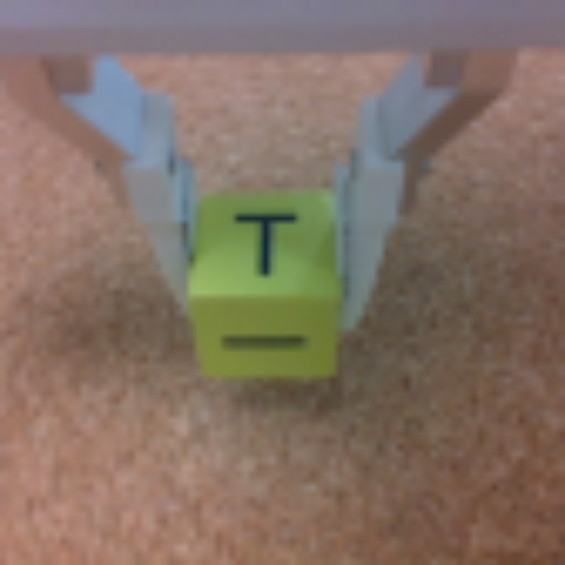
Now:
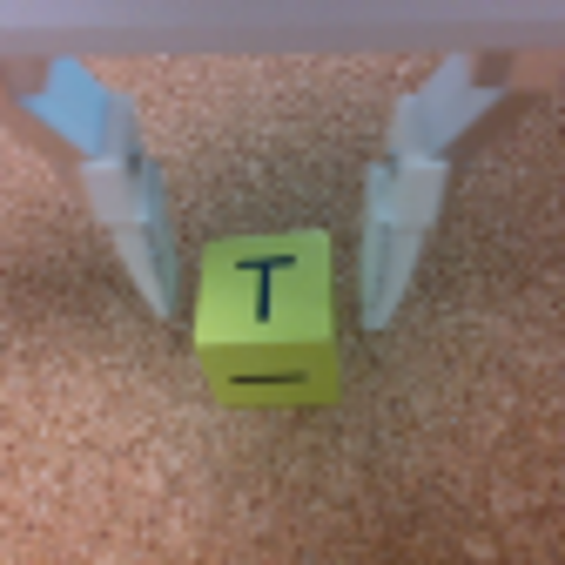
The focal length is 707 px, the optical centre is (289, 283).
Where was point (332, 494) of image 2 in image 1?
[329, 485]
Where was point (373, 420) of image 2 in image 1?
[386, 432]
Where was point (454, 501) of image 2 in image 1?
[436, 523]
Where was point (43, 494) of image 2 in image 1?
[93, 414]
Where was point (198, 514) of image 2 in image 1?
[210, 467]
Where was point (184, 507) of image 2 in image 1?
[201, 458]
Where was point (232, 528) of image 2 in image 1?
[234, 487]
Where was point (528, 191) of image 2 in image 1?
out of view
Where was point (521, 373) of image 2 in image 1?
[540, 428]
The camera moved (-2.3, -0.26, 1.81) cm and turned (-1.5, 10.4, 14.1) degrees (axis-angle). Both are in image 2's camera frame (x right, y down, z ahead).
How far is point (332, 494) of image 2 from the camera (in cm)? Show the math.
Same point in image 1: (329, 485)
Lens distortion: small
Without the rotation = (329, 485) rotated by (1.5, -10.4, -14.1) degrees = (247, 465)
Disparity in x = 247 − 332 = -85 px
Pixels from centre = 247 − 289 = -42 px
Depth = (focal length × move right − pixels from centre × move ahead) ÷ disparity = (707 × (-2.3) − (-42) × 1.81) ÷ (-85) = (-1626.1 − (-76.02)) ÷ (-85) = -1550.08 ÷ (-85) = 18.2 cm
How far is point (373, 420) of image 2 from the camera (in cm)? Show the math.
Same point in image 1: (386, 432)
Lens distortion: small
Without the rotation = (386, 432) rotated by (1.5, -10.4, -14.1) degrees = (289, 399)
Disparity in x = 289 − 373 = -84 px
Pixels from centre = 289 − 289 = 0 px
Depth = (focal length × move right − pixels from centre × move ahead) ÷ disparity = (707 × (-2.3) − 0 × 1.81) ÷ (-84) = (-1626.1 − 0) ÷ (-84) = -1626.1 ÷ (-84) = 19.4 cm
